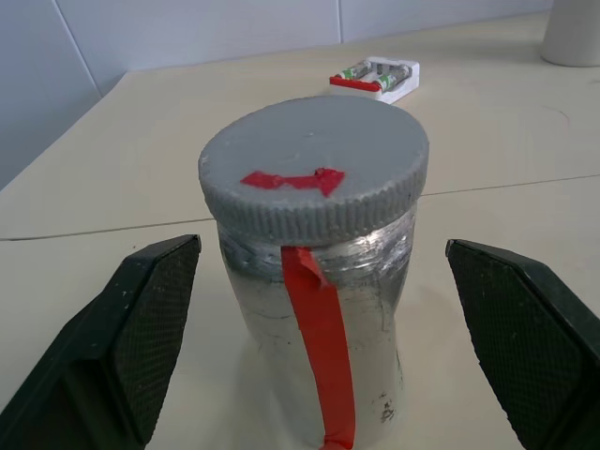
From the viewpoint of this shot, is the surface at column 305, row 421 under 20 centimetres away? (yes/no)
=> yes
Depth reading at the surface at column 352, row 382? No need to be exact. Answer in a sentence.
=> The picture puts the surface at column 352, row 382 at a depth of 9 centimetres.
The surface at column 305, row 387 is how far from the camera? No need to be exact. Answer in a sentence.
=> The distance between the camera and the surface at column 305, row 387 comes out to 10 centimetres.
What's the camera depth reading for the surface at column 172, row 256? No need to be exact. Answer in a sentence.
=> The surface at column 172, row 256 has a depth from the camera of 8 centimetres.
